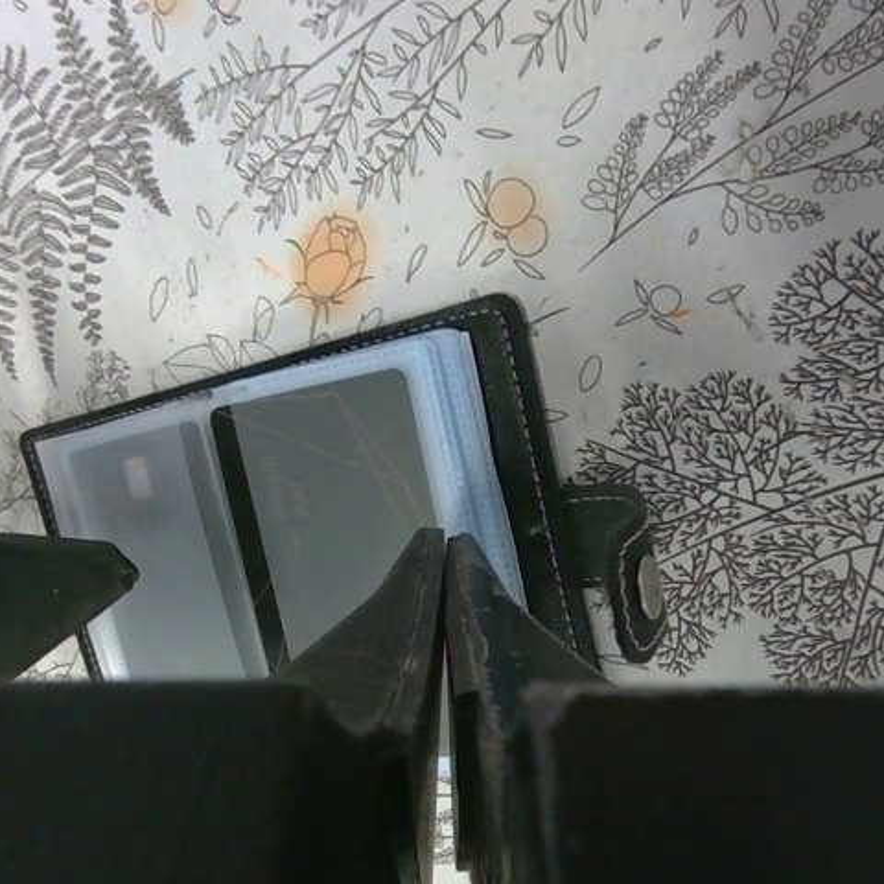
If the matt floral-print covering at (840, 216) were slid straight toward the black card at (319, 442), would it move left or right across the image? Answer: left
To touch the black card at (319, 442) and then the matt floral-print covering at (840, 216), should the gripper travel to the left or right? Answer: right
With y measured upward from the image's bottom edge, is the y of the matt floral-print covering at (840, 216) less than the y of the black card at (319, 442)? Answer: no
